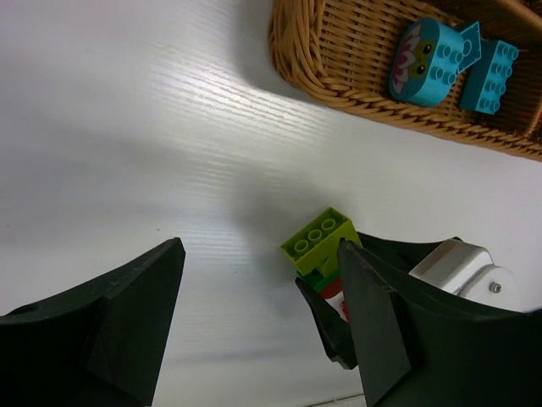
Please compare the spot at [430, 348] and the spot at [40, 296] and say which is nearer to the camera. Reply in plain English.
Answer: Going with the spot at [430, 348].
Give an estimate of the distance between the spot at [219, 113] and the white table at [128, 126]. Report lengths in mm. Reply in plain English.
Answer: roughly 63 millimetres
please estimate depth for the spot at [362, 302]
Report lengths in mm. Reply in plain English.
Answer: 110 millimetres, roughly.
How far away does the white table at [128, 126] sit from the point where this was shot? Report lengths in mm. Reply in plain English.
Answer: It's roughly 218 millimetres from the lens.
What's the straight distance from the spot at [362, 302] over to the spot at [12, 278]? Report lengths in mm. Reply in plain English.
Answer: That's roughly 233 millimetres.
